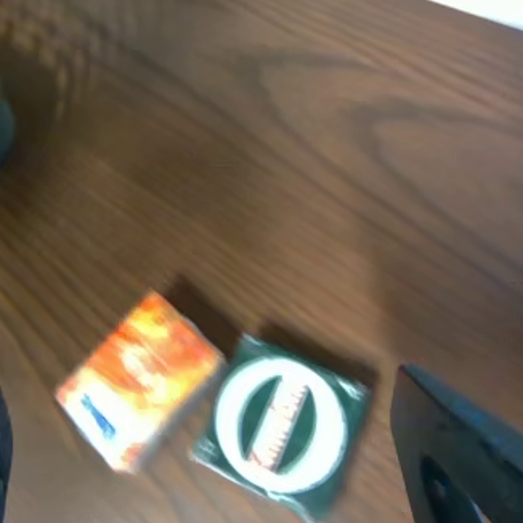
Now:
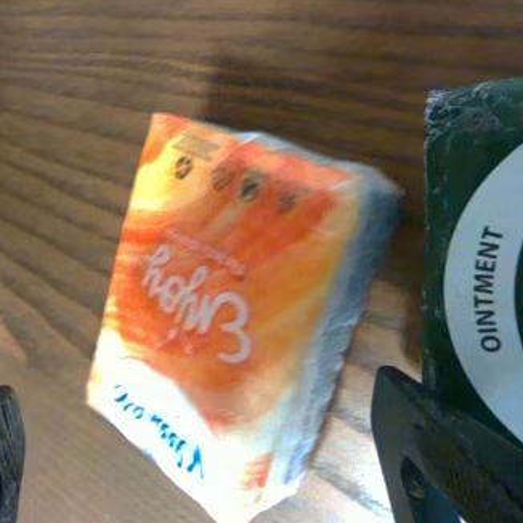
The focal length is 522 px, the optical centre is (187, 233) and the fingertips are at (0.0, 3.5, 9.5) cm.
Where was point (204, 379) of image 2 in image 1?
[138, 404]
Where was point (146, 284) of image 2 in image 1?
[122, 357]
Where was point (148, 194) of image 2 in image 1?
[138, 322]
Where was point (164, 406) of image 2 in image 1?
[109, 409]
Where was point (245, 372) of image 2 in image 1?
[156, 408]
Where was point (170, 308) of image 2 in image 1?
[130, 371]
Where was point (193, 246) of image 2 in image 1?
[151, 352]
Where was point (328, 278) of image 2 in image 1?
[195, 385]
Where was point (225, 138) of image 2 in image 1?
[179, 317]
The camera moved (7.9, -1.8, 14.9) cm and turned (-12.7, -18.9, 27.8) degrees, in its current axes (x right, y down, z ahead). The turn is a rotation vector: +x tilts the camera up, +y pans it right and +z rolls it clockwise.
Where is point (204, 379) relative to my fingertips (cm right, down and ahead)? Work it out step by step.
In image 1: (138, 404)
Lens distortion: small
With the camera's turn undone = (138, 404) rotated by (12.7, 18.9, -27.8) degrees = (364, 252)
Parallax in x = 364 − 204 = 160 px
Pixels from centre = 364 − 187 = 177 px
Depth = (focal length × move right − pixels from centre × move ahead) ÷ parallax = (522 × 7.9 − 177 × 14.9) ÷ 160 = (4123.8 − 2637.3) ÷ 160 = 1486.5 ÷ 160 = 9.3 cm
Right of the camera = (x − centre x) × depth ÷ focal length = (204 − 187) × 9.3 ÷ 522 = 0.3 cm
Down from the camera = (y − centre y) × depth ÷ focal length = (379 − 233) × 9.3 ÷ 522 = 2.6 cm
Offset = (right, down, depth) − fingertips = (0.3, 2.6, 9.3) − (0.0, 3.5, 9.5) = (0.3, -0.9, -0.2) cm
If I closed now, would that point be between the fingertips? yes
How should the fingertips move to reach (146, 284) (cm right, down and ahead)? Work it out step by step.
In image 1: (122, 357)
Lens distortion: small
With the camera's turn undone = (122, 357) rotated by (12.7, 18.9, -27.8) degrees = (328, 218)
Parallax in x = 328 − 146 = 182 px
Pixels from centre = 328 − 187 = 141 px
Depth = (focal length × move right − pixels from centre × move ahead) ÷ parallax = (522 × 7.9 − 141 × 14.9) ÷ 182 = (4123.8 − 2100.9) ÷ 182 = 2022.9 ÷ 182 = 11.1 cm
Right of the camera = (x − centre x) × depth ÷ focal length = (146 − 187) × 11.1 ÷ 522 = -0.9 cm
Down from the camera = (y − centre y) × depth ÷ focal length = (284 − 233) × 11.1 ÷ 522 = 1.1 cm
Offset = (right, down, depth) − fingertips = (-0.9, 1.1, 11.1) − (0.0, 3.5, 9.5) = (-0.9, -2.4, 1.6) cm
If I closed now, would that point be between the fingertips? no
